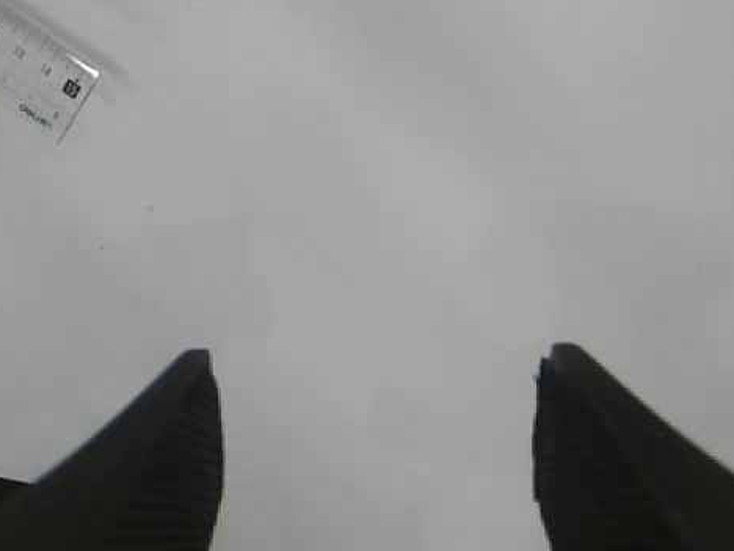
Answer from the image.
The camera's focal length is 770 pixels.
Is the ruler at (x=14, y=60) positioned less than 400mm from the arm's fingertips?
yes
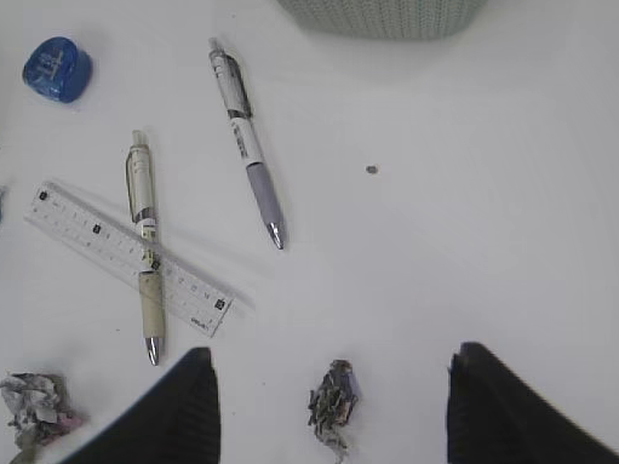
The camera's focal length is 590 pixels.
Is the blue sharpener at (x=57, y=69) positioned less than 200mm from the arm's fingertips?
no
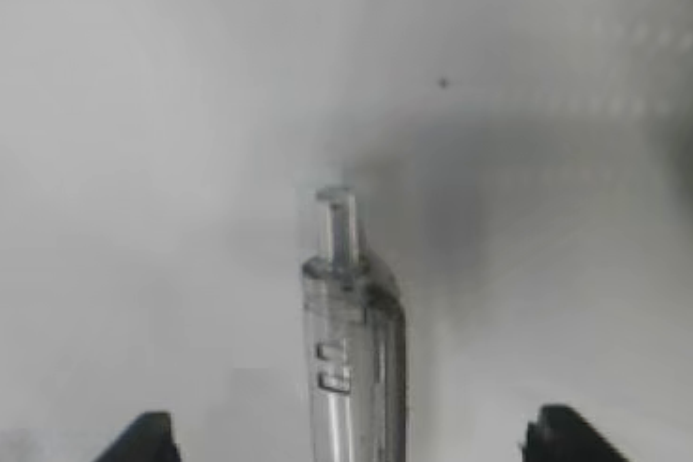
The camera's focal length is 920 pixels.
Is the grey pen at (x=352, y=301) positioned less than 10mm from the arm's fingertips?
no
